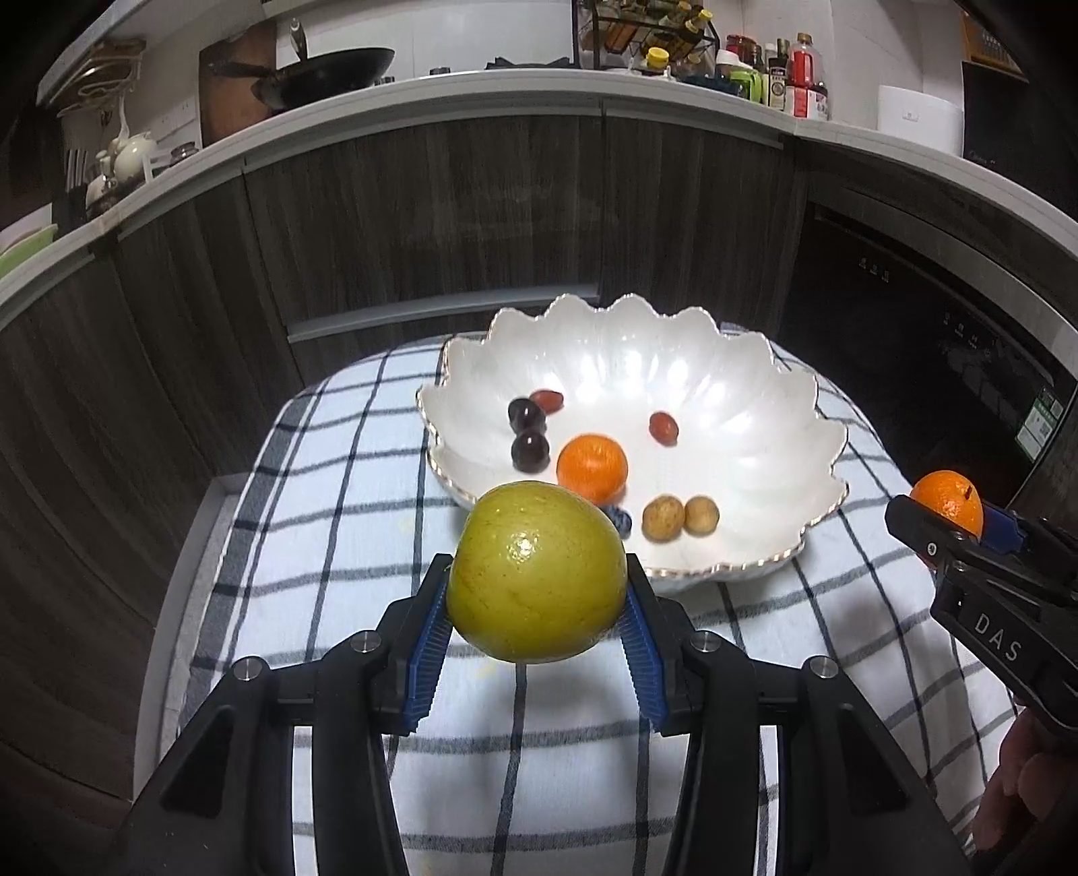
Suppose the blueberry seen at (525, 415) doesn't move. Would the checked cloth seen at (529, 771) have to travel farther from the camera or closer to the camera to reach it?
Farther
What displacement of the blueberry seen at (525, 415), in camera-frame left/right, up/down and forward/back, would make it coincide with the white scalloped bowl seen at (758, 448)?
Right: 17.7 cm; down: 2.4 cm; back: 1.8 cm
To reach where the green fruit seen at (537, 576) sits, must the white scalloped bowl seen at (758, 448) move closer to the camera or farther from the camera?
Closer
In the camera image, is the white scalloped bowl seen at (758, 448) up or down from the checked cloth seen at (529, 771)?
Up
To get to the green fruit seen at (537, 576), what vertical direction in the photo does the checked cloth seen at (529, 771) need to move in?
Up
